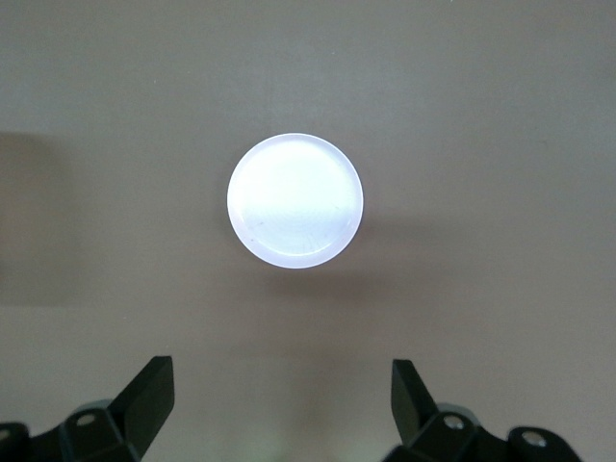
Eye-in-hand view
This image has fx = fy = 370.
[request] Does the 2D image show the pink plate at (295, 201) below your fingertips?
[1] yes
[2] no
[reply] 2
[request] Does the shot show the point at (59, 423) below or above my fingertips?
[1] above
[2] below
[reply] 2
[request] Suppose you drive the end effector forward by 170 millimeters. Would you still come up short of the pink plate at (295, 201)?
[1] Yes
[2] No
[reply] 1
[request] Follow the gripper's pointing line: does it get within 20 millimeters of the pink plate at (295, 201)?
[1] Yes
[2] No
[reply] 2
